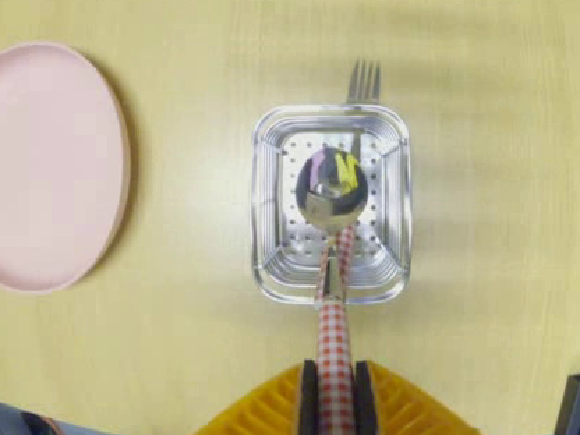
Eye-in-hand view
**Along the viewing direction, how far away is the pink plate at column 34, row 166 in cm? Digits only.**
32.4

**What depth would a depth sensor at the camera report for the fork at column 363, row 81 in cm? Digits only.**
29.9

**Could you check if the point at column 193, row 278 is closer to the camera than 70 cm? Reply YES or NO.**
YES

**Need depth of the point at column 388, row 328 from the camera. (Unit: cm) Digits only.**
29.8

**Camera-to-point at column 301, row 314 range in cm? Digits only.**
30.7

